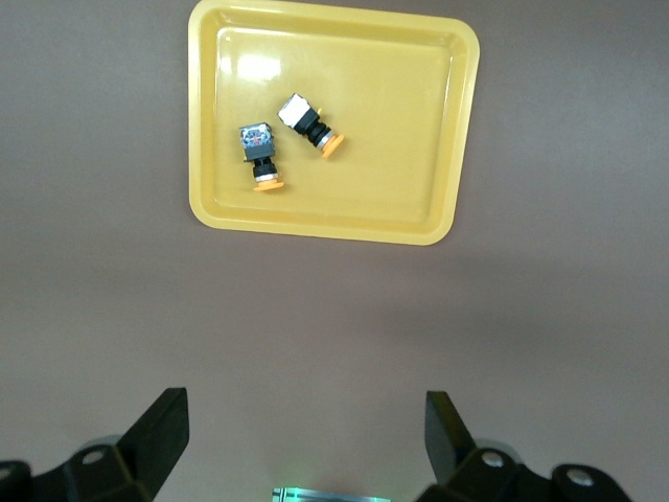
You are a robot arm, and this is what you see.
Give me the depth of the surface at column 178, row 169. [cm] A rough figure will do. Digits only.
52
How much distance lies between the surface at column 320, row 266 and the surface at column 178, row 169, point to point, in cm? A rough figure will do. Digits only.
22
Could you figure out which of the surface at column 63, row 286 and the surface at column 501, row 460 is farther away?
surface at column 63, row 286
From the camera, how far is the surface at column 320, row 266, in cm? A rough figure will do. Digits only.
56
